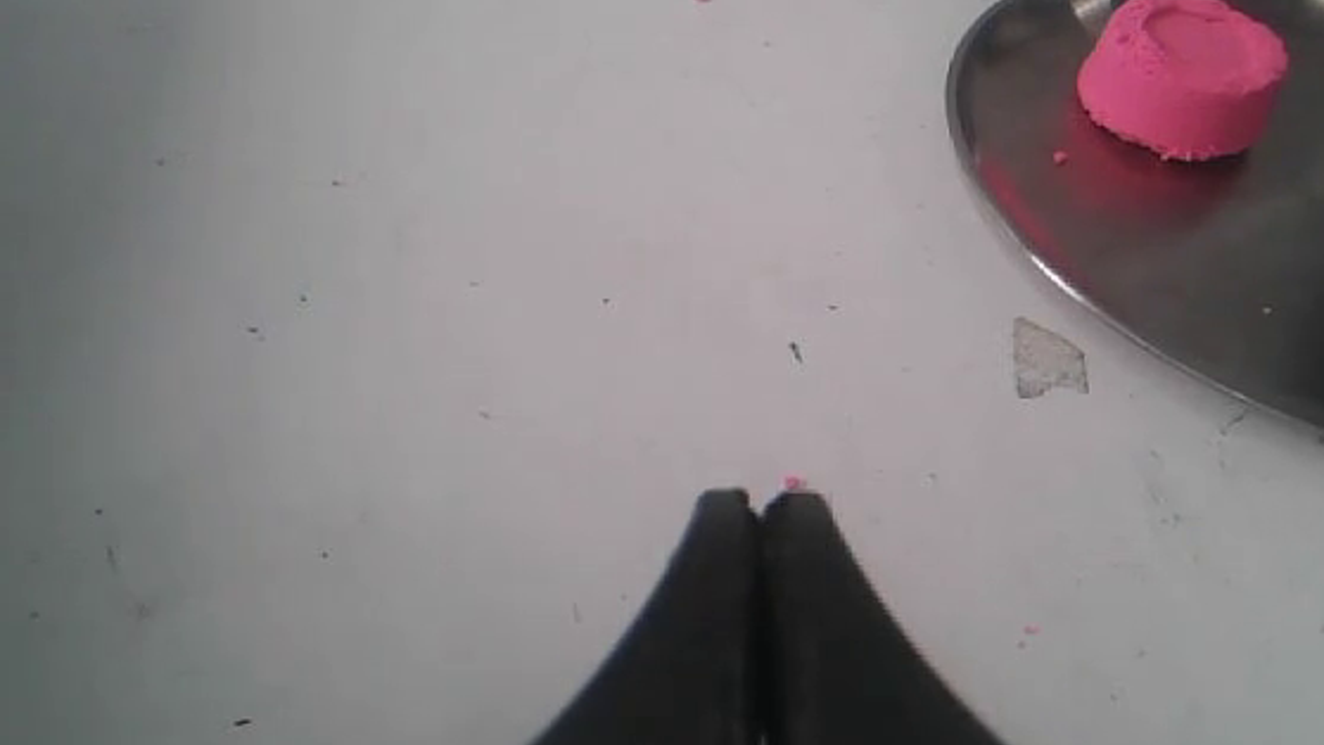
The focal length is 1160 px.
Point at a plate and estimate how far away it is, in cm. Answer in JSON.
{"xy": [1322, 271], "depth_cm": 37.8}
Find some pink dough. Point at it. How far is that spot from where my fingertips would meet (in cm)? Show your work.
Where the fingertips would meet: at (762, 576), depth ≈ 12.0 cm
Pink dough: at (1180, 79), depth ≈ 39.5 cm
Forward = object depth - fingertip depth = 39.5 - 12.0 = 27.5 cm
Right of the fingertips ≈ 14.4 cm
Down from the fingertips ≈ -9.4 cm
Total distance = sqrt(forward^2 + right^2 + down^2) = sqrt(27.5^2 + 14.4^2 + (-9.4)^2) = 32.4 cm
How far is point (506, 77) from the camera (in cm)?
40.0
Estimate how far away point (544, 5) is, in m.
0.439
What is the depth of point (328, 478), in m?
0.274
